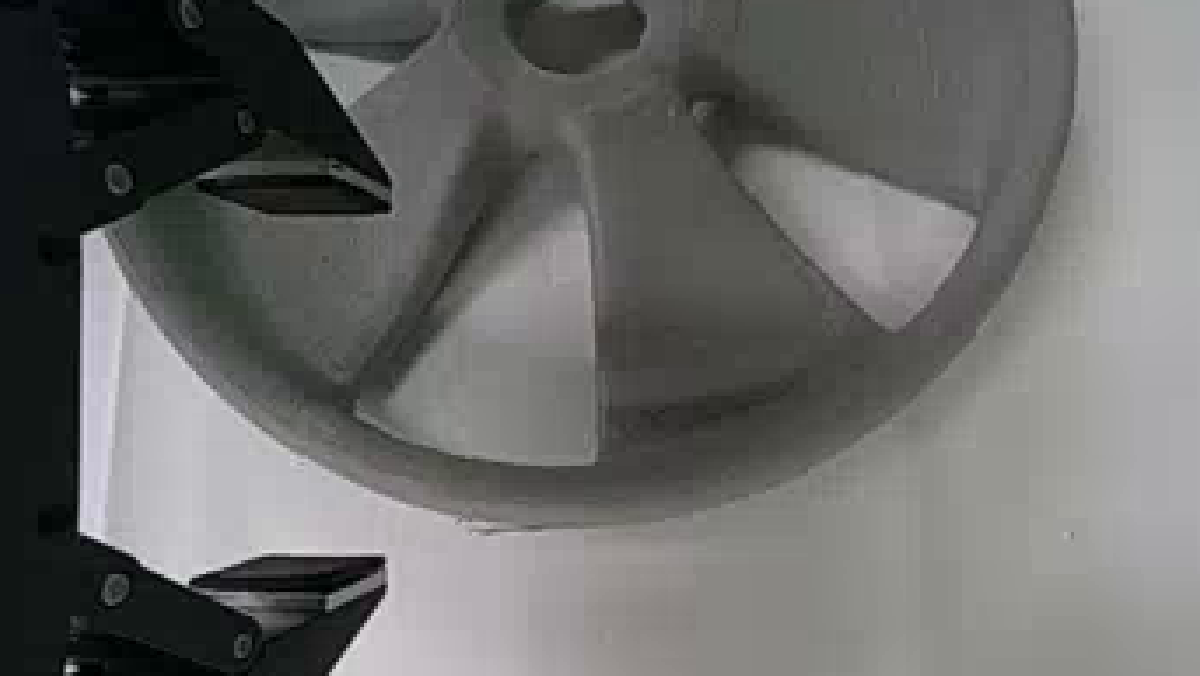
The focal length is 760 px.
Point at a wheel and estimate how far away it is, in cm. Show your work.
Location: (701, 345)
Endpoints: (110, 243), (1026, 243)
Span in pixels = 1026 - 110 = 916 px
True span ≈ 25.0 cm
Distance = focal length × true span / span in pixels = 760 × 25.0 / 916 = 20.7 cm
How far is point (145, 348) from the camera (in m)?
0.250
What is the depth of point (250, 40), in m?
0.110
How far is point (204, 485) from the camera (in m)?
0.242
